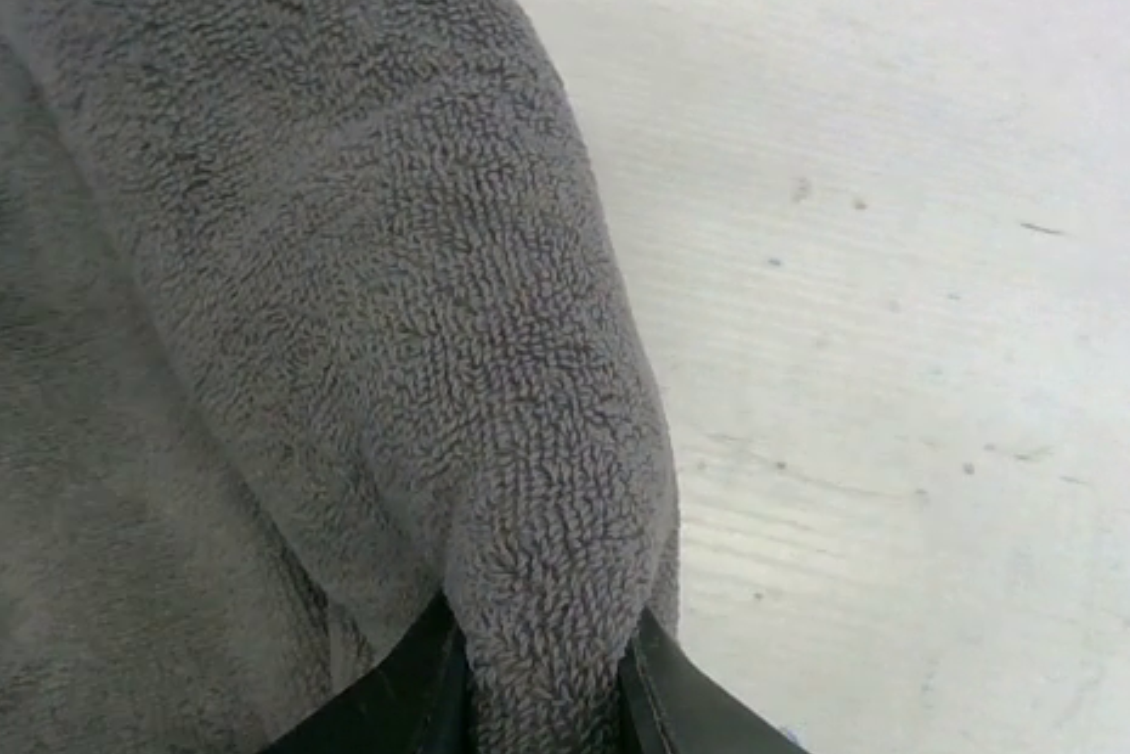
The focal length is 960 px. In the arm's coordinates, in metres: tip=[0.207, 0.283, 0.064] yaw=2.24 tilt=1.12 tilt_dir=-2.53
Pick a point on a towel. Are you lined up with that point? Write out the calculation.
Towel: at (198, 324)
Going straight down, the gripper lands at: (545, 611)
Offset right in the picture ≈ -0.059 m
Offset up in the picture ≈ 0.049 m
Picture right, in the arm's axes = (cos(yaw), sin(yaw)) = (cos(2.24), sin(2.24)) = (-0.620, 0.784)
Picture up, in the arm's axes = (-sin(yaw), cos(yaw)) = (-0.784, -0.620)
Move = offset right × picture right + offset up × picture up = -0.059 × (-0.620, 0.784) + 0.049 × (-0.784, -0.620) = (-0.002, -0.077) m
New position = tip + move = (0.207, 0.283) + (-0.002, -0.077) = (0.205, 0.206) m
Length of the move = √((-0.002)² + (-0.077)²) = 0.077 m
Lined up (within 0.02 m)? 0.077 ≥ 0.02, so no
